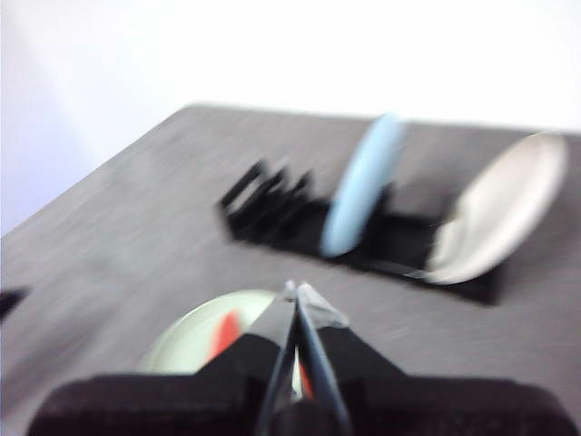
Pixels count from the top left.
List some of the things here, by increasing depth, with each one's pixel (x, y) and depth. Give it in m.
white plate: [495, 213], 0.417 m
blue plate: [371, 167], 0.450 m
white plate: [185, 347], 0.525 m

